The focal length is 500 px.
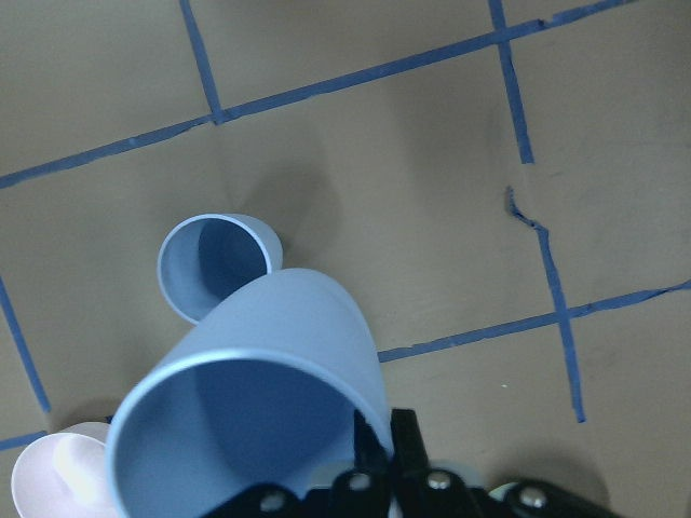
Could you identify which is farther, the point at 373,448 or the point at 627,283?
the point at 627,283

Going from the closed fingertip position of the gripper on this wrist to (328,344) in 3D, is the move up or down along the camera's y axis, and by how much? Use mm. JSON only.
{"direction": "up", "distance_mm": 33}

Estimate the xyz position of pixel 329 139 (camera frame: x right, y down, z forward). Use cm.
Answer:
(-1.9, -9.7, 41.7)

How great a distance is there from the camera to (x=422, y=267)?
43.0 centimetres

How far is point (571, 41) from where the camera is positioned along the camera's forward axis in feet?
1.292

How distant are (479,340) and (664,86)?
253 mm

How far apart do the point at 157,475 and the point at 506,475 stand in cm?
38.3

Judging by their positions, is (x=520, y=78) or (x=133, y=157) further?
(x=133, y=157)

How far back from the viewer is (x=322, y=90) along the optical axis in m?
0.411

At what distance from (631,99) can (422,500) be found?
15.68 inches

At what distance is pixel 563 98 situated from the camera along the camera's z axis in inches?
15.79

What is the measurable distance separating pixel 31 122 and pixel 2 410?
0.903 feet

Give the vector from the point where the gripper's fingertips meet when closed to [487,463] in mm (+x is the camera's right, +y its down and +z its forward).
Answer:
(113, 130, 295)

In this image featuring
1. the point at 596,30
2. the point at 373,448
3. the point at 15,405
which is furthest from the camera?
the point at 15,405

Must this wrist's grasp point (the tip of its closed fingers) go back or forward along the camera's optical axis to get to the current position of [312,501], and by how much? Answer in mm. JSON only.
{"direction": "back", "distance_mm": 47}

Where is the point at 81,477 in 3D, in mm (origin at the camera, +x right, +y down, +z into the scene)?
(-262, 215, 480)

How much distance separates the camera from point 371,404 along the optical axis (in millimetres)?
137

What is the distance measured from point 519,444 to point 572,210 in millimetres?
213

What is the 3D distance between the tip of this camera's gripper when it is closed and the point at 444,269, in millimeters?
282

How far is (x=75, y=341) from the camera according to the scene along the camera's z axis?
461mm

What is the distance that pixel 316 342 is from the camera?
14.5cm

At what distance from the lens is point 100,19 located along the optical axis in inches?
16.25

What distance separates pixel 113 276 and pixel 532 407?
0.393m

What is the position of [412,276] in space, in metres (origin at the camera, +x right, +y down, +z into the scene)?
(0.053, 0.018, 0.432)

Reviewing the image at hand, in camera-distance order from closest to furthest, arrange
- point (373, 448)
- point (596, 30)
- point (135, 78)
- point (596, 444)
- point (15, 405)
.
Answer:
point (373, 448) < point (596, 30) < point (135, 78) < point (596, 444) < point (15, 405)

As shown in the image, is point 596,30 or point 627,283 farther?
point 627,283

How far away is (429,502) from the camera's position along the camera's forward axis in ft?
0.350
